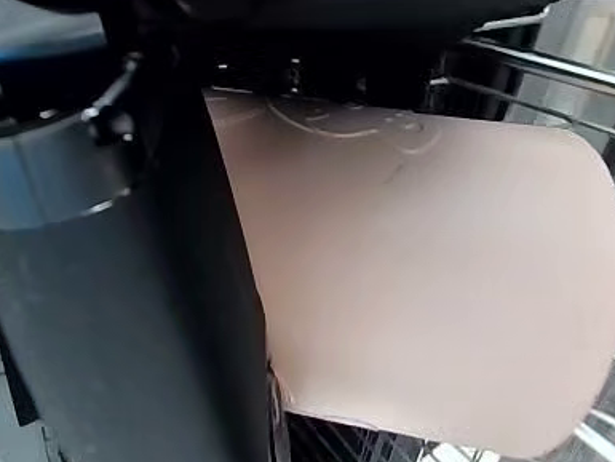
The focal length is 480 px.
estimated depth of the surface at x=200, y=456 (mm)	76
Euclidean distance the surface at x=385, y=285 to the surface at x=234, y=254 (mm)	39
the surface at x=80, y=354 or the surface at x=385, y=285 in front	surface at x=80, y=354
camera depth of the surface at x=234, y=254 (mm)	71
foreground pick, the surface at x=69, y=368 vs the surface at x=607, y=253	surface at x=69, y=368
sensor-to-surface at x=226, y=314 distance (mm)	69
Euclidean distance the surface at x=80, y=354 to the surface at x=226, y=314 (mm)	20
